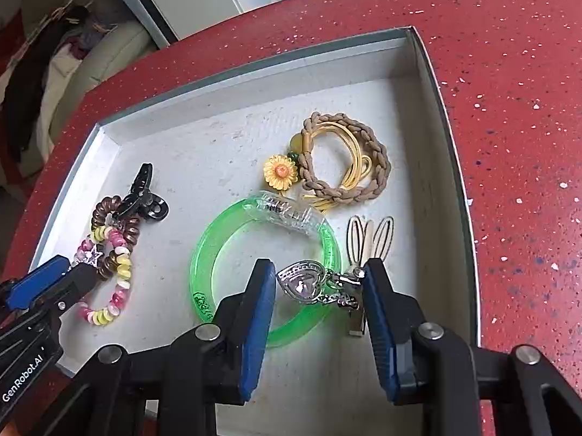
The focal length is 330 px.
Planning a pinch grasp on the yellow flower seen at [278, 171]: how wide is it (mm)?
roughly 18 millimetres

